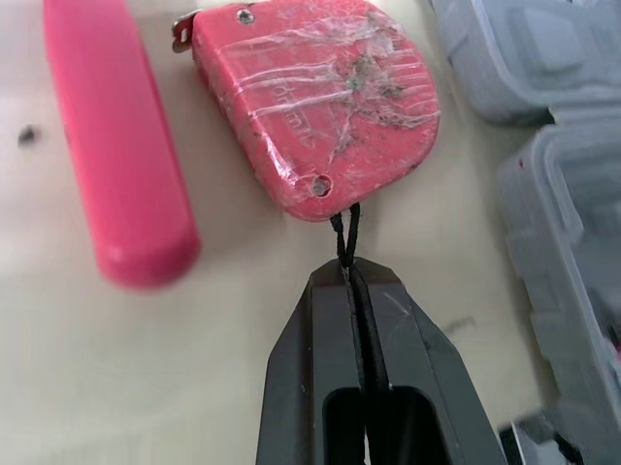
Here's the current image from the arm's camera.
Along the viewing direction, how far away is the spot at (282, 184)?
Looks like 8.6 cm.
the depth at the spot at (270, 126)?
That's 8.9 cm.
Along the viewing direction, how far away is the spot at (510, 185)?
The camera is 11.7 cm from the spot at (510, 185).
Which of the spot at (505, 175) and the spot at (114, 387) is the camera farther from?
It's the spot at (505, 175).
I'm trying to figure out if the spot at (492, 127) or the spot at (384, 40) is closer to the camera. Which?
The spot at (384, 40) is nearer the lens.
Kindly provide the distance between the spot at (270, 126) and the spot at (114, 387).
It's about 6.8 cm.
